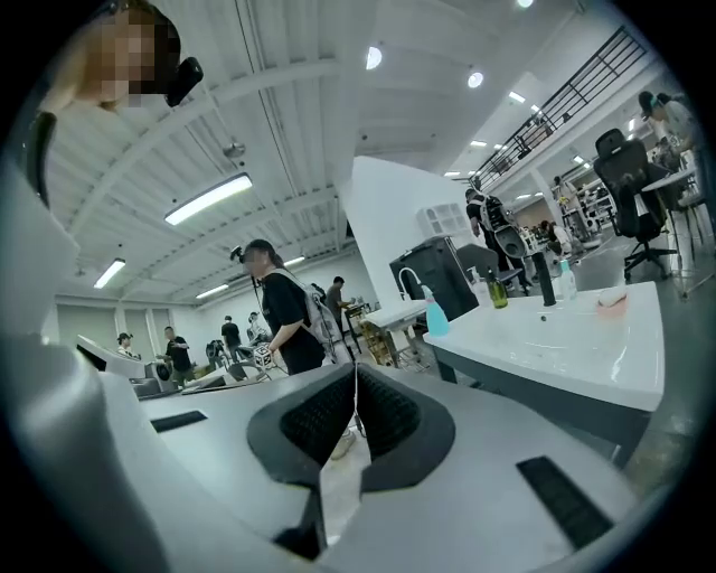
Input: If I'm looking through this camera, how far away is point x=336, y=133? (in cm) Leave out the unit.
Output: 145.7
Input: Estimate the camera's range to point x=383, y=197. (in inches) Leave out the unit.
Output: 119.9
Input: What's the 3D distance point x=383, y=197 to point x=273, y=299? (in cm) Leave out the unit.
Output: 294.4
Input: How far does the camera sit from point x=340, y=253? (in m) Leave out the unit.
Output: 5.090
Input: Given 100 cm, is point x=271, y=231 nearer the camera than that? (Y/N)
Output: N.
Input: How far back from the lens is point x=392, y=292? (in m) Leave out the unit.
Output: 2.098
